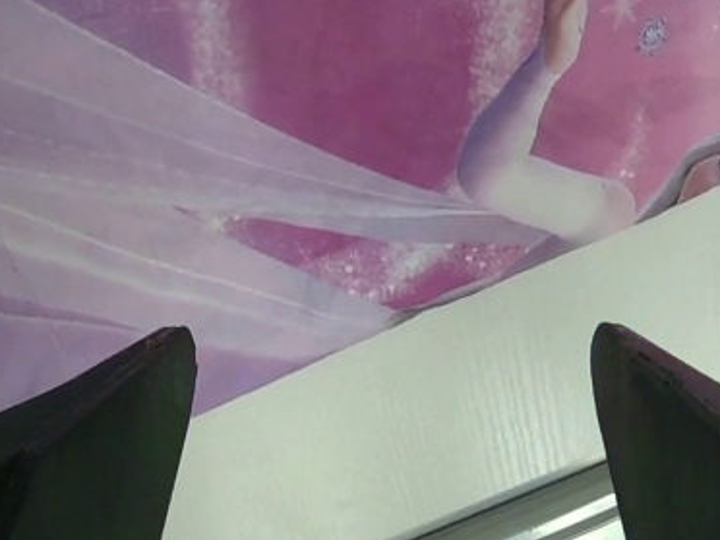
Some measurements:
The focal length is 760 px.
Question: Find the depth of the surface at x=47, y=331. Answer in a sentence.
Answer: The surface at x=47, y=331 is at a depth of 27.3 cm.

Question: Find the depth of the surface at x=88, y=117. Answer in a sentence.
Answer: The surface at x=88, y=117 is at a depth of 24.6 cm.

Question: Find the depth of the surface at x=39, y=473. Answer in a sentence.
Answer: The surface at x=39, y=473 is at a depth of 8.7 cm.

Question: Find the depth of the surface at x=291, y=424. Answer in a sentence.
Answer: The surface at x=291, y=424 is at a depth of 31.9 cm.

Question: Find the depth of the surface at x=595, y=420. Answer in a sentence.
Answer: The surface at x=595, y=420 is at a depth of 36.6 cm.

Question: Find the depth of the surface at x=153, y=320. Answer in a sentence.
Answer: The surface at x=153, y=320 is at a depth of 28.0 cm.

